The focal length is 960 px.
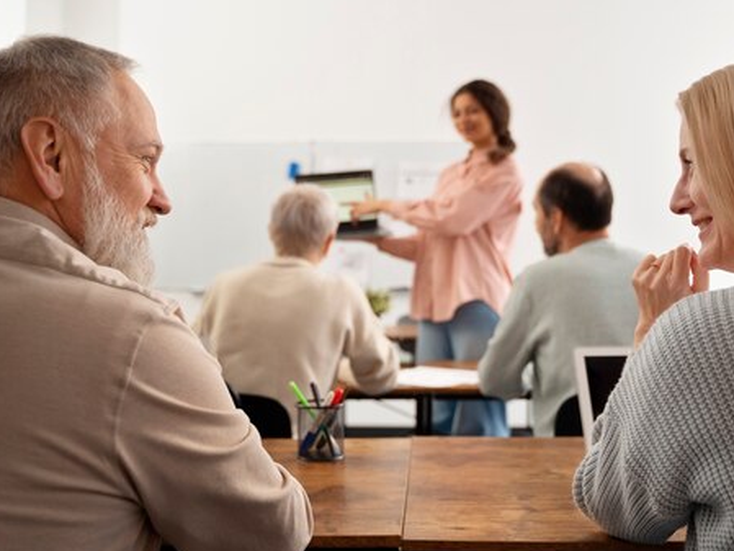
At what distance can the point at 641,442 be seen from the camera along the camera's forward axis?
1.18 metres

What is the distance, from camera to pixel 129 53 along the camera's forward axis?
5.84 metres

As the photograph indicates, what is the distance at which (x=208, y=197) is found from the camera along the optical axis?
5.69 m

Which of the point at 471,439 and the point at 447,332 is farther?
the point at 447,332

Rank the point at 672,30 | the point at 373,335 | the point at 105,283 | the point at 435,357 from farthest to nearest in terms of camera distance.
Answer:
the point at 672,30 → the point at 435,357 → the point at 373,335 → the point at 105,283

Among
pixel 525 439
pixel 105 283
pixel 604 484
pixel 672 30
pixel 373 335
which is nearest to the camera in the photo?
pixel 105 283

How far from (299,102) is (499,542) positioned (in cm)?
456

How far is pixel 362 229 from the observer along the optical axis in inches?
161

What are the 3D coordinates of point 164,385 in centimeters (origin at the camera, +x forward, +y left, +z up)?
(103, 21, -12)

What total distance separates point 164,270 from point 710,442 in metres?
4.89

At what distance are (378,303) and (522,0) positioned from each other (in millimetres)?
2513

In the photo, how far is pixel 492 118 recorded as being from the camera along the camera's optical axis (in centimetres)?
410

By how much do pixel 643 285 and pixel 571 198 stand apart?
1219 millimetres

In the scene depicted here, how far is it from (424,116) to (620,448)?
14.8ft

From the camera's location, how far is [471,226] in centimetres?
408

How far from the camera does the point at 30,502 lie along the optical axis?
100cm

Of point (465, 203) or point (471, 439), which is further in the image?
point (465, 203)

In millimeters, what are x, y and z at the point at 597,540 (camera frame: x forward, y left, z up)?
(1391, -339, -389)

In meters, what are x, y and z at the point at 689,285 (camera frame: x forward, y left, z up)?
(1.55, -0.53, -0.02)

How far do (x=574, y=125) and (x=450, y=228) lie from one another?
179 centimetres

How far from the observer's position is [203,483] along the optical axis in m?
1.05

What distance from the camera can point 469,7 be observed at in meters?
5.56

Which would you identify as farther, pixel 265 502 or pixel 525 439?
pixel 525 439
